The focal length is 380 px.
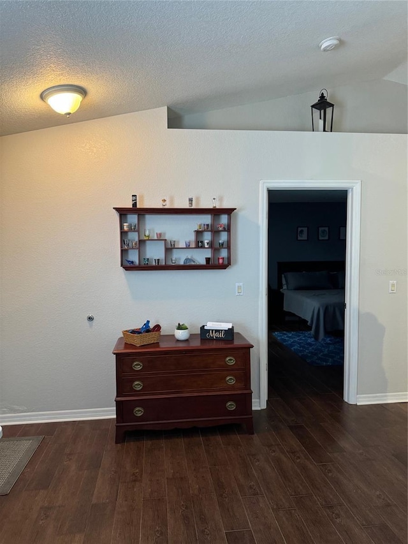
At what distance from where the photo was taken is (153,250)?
339 centimetres

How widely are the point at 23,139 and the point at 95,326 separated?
1731 mm

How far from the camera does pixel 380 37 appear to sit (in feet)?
8.98

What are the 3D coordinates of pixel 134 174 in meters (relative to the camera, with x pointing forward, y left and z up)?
(3.34, 0.62, 0.87)

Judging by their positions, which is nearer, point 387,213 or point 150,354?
point 150,354

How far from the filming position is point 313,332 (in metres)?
5.80

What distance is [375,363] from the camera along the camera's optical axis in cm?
371

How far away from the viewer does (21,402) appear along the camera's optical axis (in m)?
3.35

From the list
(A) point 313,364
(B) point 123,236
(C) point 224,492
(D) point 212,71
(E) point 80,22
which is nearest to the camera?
(E) point 80,22

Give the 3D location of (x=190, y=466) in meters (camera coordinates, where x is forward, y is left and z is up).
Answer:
(2.64, 0.10, -1.37)

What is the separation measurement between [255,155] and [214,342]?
1.74 meters

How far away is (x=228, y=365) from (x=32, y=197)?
2222mm

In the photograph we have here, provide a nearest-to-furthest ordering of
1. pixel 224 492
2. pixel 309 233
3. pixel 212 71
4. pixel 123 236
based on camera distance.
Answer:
pixel 224 492 < pixel 212 71 < pixel 123 236 < pixel 309 233

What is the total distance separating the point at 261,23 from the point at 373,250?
2286 mm

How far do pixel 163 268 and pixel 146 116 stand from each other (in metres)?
1.37

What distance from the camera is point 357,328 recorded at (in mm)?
3637

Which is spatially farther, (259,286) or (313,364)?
(313,364)

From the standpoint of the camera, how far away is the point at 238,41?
7.95 ft

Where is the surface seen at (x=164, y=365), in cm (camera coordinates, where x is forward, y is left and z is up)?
(304, 32, -76)

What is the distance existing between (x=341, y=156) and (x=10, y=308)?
3.33 m

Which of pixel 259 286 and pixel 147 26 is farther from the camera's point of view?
pixel 259 286

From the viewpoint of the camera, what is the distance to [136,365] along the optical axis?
3002 millimetres

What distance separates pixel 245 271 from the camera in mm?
3520
